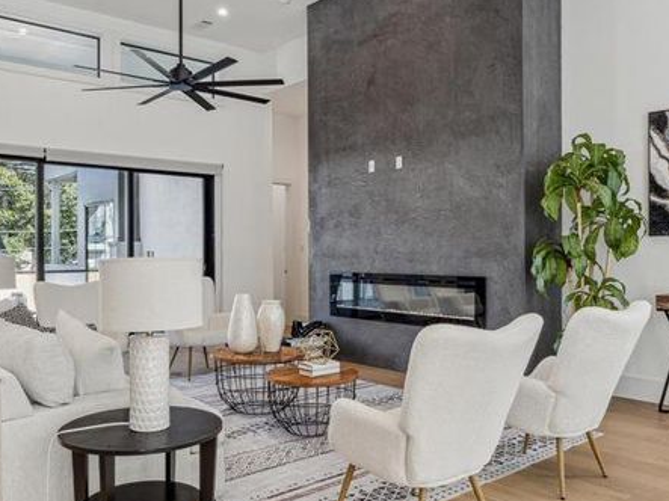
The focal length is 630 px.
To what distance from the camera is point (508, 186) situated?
5.16 m

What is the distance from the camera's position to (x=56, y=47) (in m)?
6.78

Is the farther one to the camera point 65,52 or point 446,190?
point 65,52

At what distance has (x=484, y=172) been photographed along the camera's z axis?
534cm

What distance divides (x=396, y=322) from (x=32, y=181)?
4129 millimetres

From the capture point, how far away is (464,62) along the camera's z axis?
5.50m

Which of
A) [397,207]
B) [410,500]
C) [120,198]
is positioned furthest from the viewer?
[120,198]

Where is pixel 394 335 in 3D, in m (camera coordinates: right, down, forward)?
(0.57, 0.82, 6.10)

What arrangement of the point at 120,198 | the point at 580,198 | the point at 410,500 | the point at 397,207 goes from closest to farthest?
1. the point at 410,500
2. the point at 580,198
3. the point at 397,207
4. the point at 120,198

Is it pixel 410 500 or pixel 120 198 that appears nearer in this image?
pixel 410 500

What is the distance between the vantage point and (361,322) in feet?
21.1

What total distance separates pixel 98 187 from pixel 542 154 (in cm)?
484

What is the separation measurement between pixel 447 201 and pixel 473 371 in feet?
11.1

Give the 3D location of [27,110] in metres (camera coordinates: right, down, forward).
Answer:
(-3.22, -1.46, 6.46)

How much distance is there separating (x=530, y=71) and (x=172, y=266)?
3965 millimetres

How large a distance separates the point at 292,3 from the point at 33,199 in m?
3.54

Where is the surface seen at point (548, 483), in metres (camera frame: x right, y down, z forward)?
(1.10, 1.20, 3.30)

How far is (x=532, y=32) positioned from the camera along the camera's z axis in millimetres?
5146

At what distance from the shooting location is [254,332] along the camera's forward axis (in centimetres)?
438

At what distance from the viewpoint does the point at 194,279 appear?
2.23 meters

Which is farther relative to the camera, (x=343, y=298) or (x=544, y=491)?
(x=343, y=298)

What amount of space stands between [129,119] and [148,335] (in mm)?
5557

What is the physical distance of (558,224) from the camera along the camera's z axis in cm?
537
